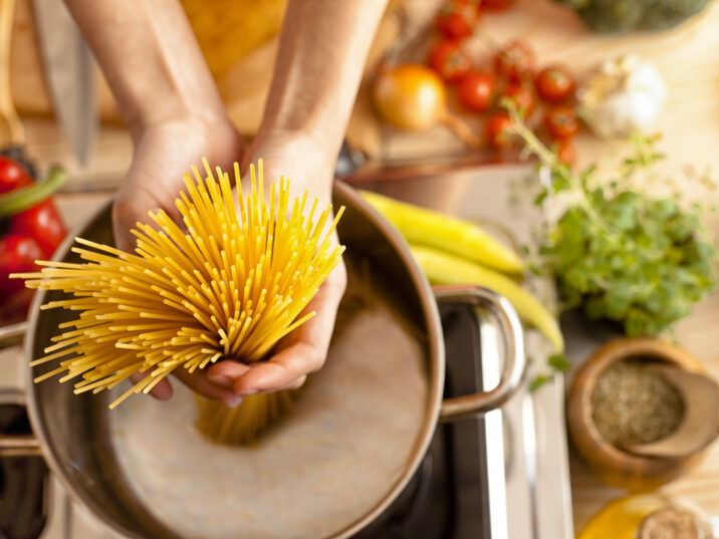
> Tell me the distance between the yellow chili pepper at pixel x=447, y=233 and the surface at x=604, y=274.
10.4 cm or so.
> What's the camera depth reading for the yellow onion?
The yellow onion sits about 77.9 cm away.
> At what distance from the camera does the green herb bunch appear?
67.7 cm, roughly.
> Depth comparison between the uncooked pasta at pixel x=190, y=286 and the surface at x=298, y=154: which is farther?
The surface at x=298, y=154 is further away.
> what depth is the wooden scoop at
Maybe 65.9 cm.
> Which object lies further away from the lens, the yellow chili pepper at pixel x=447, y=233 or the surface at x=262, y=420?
It would be the yellow chili pepper at pixel x=447, y=233.
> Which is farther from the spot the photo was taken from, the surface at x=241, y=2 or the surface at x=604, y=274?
the surface at x=241, y=2
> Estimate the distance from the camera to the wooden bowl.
Depth: 68.3 cm.
